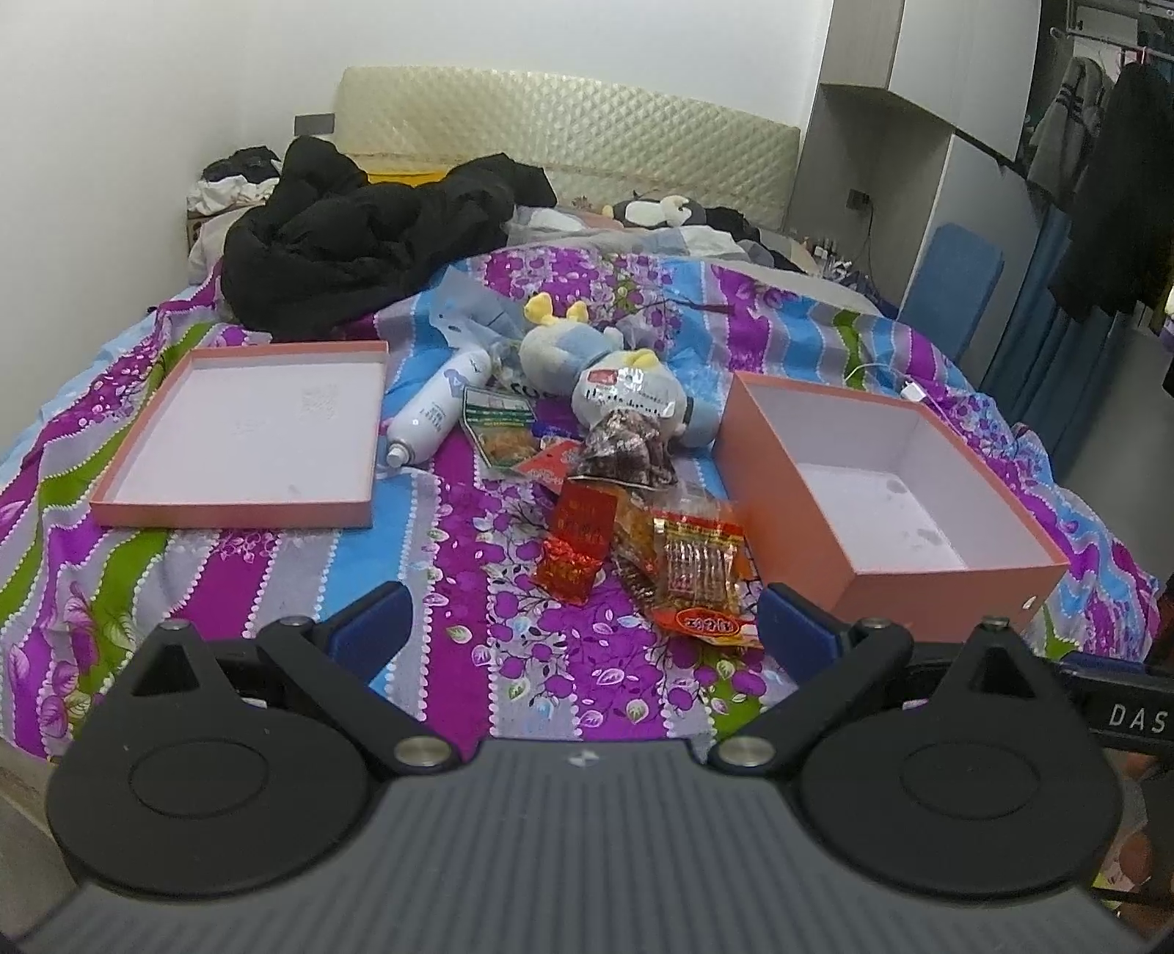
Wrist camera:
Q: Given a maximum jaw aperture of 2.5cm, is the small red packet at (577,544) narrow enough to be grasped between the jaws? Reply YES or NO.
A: NO
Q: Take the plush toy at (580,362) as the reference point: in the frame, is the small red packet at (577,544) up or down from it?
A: down
